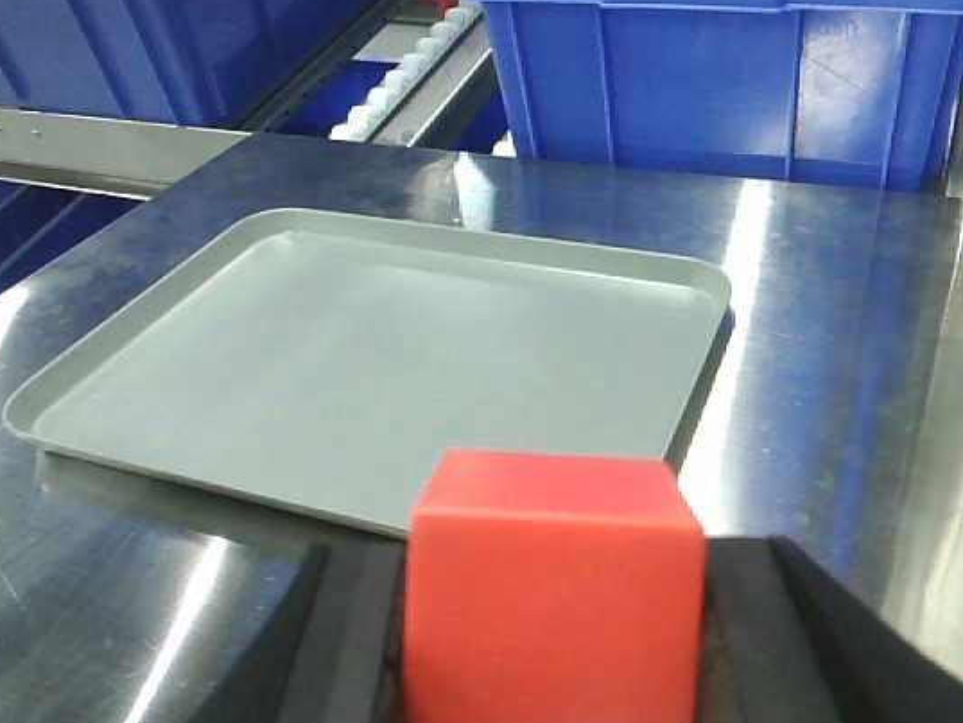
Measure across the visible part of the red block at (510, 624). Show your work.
Actual size ≈ 3.4 cm
Opposite edges: (405, 619), (700, 633)
Size in pixels = √((700 - 405)² + (633 - 619)²) = 295 px
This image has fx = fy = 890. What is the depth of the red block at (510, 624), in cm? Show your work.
Distance from the camera = focal length · actual size / size in pixels = 890 · 3.4 / 295 = 10.3 cm
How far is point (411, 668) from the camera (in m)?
0.103
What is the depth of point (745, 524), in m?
0.398
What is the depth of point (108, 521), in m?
0.431
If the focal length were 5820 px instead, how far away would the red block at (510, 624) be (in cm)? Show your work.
Distance from the camera = focal length · actual size / size in pixels = 5820 · 3.4 / 295 = 67.1 cm
